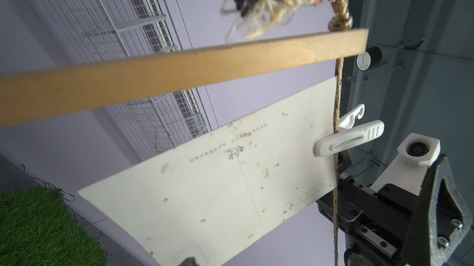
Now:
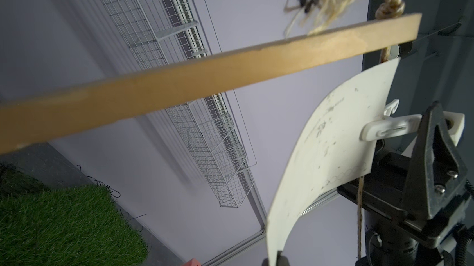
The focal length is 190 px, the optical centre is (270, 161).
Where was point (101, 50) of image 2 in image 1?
[51, 36]
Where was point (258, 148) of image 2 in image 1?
hidden
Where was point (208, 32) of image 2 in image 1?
[179, 28]
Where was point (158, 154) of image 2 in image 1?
[122, 153]
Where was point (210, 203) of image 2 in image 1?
hidden
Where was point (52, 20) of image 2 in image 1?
out of view
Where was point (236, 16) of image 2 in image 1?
[208, 13]
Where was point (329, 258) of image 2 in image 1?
[302, 258]
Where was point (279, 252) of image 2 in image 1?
moved
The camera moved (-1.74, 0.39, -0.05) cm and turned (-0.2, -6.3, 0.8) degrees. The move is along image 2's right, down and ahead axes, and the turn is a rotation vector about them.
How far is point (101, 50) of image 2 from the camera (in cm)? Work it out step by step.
Match in image 1: (51, 36)
Lens distortion: small, but non-square pixels can throw off triangulation
Depth by eye ≈ 41.1 cm
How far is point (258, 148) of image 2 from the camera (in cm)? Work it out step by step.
Match in image 1: hidden, so can't triangulate
Depth by eye ≈ 70.7 cm
